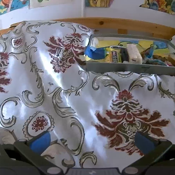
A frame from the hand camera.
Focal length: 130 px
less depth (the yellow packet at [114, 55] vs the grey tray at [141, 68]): the grey tray
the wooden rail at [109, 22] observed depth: 58.1 cm
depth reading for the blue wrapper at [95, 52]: 45.8 cm
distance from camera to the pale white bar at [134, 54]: 35.4 cm
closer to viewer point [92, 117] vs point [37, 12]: point [92, 117]
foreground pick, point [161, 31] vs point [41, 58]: point [41, 58]
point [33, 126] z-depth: 22.0 cm
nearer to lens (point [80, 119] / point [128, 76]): point [80, 119]
